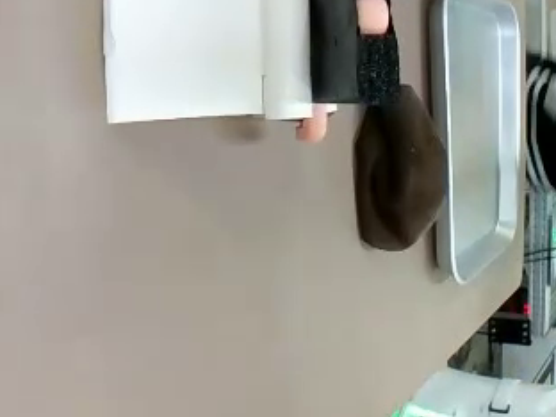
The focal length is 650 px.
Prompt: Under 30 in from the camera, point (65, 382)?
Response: Yes.

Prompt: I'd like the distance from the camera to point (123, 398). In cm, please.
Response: 36.5 cm.

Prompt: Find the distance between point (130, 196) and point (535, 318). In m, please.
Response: roughly 2.027 m

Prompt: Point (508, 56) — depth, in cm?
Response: Somewhere near 89.5 cm.

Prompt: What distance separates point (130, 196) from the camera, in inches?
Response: It's roughly 14.4 in from the lens.

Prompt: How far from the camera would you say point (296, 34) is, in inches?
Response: Depth: 13.3 in.

